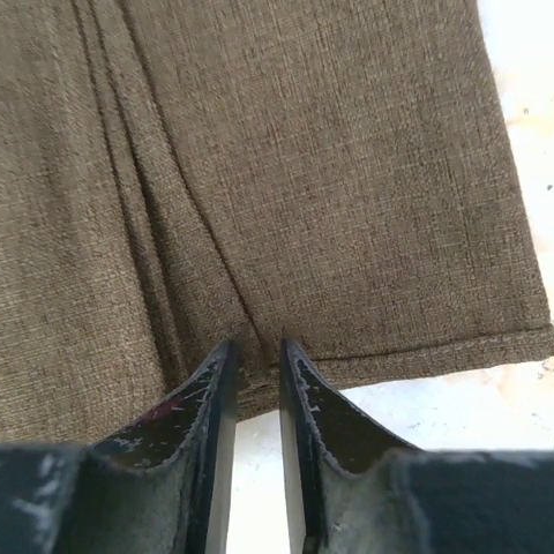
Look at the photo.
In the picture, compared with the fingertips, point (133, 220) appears higher.
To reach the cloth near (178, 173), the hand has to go left.
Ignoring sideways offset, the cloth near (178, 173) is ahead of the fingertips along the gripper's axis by 0.04 m.
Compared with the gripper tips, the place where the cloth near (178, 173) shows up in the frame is higher.
